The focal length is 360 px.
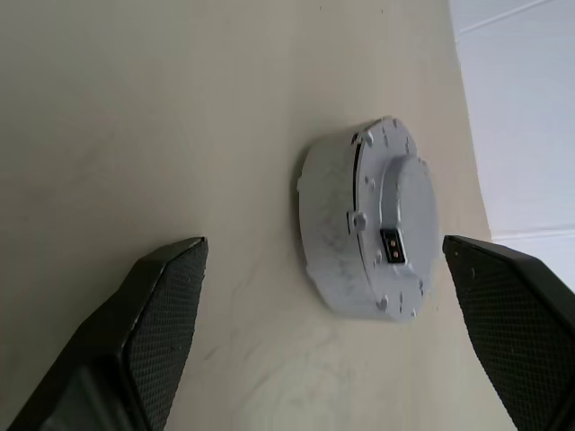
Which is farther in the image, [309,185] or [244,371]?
[309,185]

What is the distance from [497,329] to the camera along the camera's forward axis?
78mm

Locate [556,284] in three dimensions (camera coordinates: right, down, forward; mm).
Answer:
(51, 13, 66)

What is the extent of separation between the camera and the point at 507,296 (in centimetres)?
7.1

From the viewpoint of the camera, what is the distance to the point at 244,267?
0.121 meters

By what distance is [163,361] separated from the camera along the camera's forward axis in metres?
0.069

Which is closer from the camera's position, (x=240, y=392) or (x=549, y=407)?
(x=549, y=407)

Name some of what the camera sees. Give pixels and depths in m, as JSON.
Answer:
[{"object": "lid", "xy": [399, 228], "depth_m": 0.132}]

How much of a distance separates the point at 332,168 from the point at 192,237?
0.063m

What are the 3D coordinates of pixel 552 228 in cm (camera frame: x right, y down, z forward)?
(47.4, 2.1, 62.7)

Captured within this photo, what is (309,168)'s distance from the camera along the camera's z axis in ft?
0.478

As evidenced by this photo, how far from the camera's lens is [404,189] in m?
0.140

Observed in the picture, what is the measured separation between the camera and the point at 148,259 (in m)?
0.075

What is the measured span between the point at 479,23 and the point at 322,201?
625 millimetres

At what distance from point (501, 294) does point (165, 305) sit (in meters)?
0.069

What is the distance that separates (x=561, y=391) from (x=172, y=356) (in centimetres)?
7.4

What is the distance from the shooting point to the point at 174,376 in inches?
2.97
